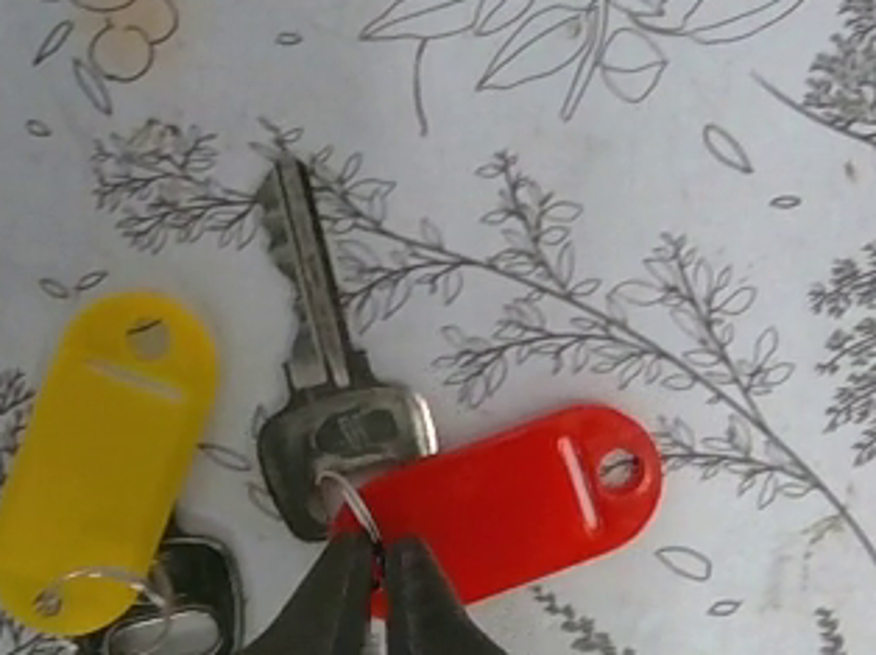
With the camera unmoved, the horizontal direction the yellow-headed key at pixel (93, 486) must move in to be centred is right.
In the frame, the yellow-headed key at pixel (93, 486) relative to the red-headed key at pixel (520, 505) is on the left.
